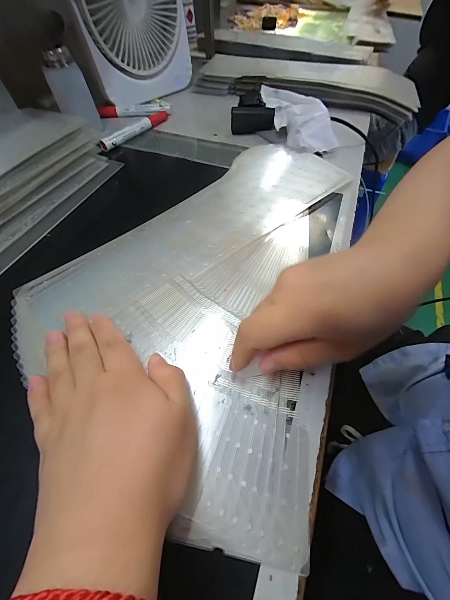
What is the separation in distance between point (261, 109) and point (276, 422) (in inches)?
17.52

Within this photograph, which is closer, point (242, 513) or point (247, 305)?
point (242, 513)

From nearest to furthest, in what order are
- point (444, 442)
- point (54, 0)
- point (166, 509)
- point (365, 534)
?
point (166, 509) < point (444, 442) < point (365, 534) < point (54, 0)

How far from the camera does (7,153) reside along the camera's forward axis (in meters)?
0.382

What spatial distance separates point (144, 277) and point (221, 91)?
1.580ft

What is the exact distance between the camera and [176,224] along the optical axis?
0.275 meters

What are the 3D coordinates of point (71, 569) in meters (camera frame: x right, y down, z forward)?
(-0.055, 0.096, 0.084)

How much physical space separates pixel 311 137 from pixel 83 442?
1.481 ft

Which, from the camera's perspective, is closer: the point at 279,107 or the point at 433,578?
the point at 433,578

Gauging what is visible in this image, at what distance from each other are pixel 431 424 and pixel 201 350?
0.220m

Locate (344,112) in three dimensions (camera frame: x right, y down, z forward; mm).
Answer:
(225, -351, 439)

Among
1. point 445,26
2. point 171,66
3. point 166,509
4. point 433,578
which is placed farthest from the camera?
point 445,26

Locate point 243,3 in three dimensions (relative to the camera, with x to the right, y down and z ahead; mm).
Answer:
(81, -1286, 1017)

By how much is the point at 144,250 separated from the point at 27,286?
0.396 ft

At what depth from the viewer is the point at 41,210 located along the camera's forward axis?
0.283 meters

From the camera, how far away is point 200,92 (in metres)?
0.482

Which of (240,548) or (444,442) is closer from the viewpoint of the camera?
(240,548)

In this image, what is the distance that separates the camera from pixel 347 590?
260mm

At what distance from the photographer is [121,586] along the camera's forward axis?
8.2 cm

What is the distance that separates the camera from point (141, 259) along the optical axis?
0.250m

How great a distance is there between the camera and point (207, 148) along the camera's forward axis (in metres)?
0.382

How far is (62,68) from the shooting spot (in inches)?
13.35

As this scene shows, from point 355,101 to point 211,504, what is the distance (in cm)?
63.5
